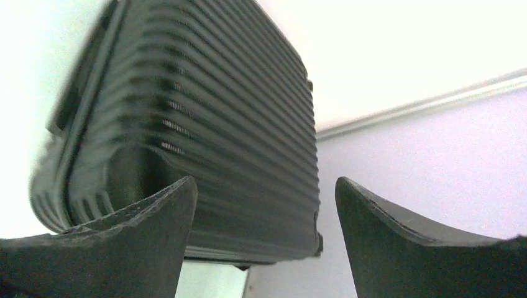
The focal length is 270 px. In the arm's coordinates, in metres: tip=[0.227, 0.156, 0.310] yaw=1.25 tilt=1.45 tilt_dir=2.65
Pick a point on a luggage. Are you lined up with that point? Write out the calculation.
Luggage: at (185, 102)
Where the gripper would land if lowered straight down: (159, 208)
Gap right in the picture ≈ 0.005 m
Gap up in the picture ≈ 0.101 m
Picture right, in the arm's axes = (cos(yaw), sin(yaw)) = (cos(1.25), sin(1.25)) = (0.315, 0.949)
Picture up, in the arm's axes = (-sin(yaw), cos(yaw)) = (-0.949, 0.315)
Move = gap right × picture right + gap up × picture up = 0.005 × (0.315, 0.949) + 0.101 × (-0.949, 0.315) = (-0.094, 0.037) m
New position = tip + move = (0.227, 0.156) + (-0.094, 0.037) = (0.133, 0.193) m
Distance to move = √((-0.094)² + 0.037²) = 0.101 m
Lined up (within 0.02 m)? 0.101 ≥ 0.02, so no
